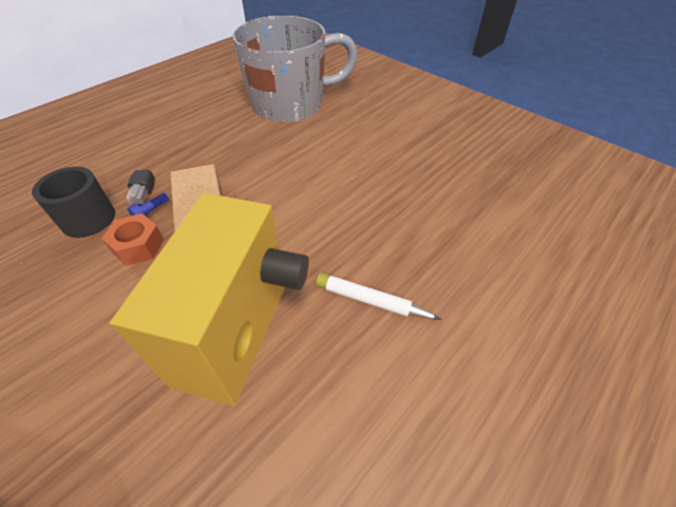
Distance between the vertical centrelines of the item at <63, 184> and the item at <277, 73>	23.1 cm
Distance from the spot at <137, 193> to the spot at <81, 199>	4.3 cm
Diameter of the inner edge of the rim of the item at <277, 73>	8.4 cm
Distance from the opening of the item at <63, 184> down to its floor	3.1 cm
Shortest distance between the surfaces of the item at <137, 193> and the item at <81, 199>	1.2 cm
